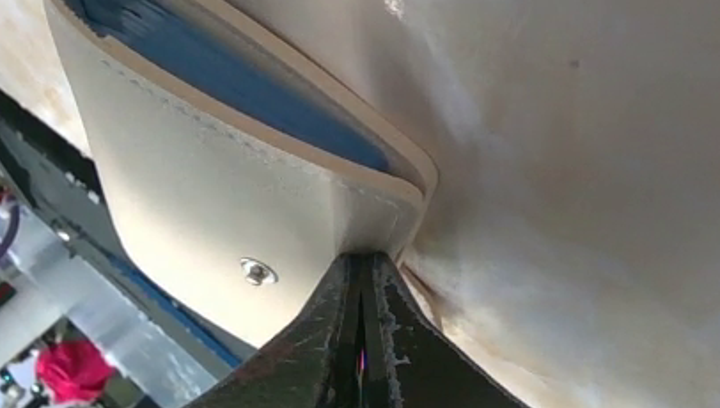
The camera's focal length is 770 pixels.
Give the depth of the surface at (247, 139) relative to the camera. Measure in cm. approx. 12 centimetres
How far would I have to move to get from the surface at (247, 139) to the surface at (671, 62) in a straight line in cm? approx. 7 centimetres
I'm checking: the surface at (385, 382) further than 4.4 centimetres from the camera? yep
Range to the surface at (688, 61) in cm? approx. 7 centimetres
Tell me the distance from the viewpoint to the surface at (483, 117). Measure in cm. approx. 10 centimetres
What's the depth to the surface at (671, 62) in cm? approx. 8 centimetres
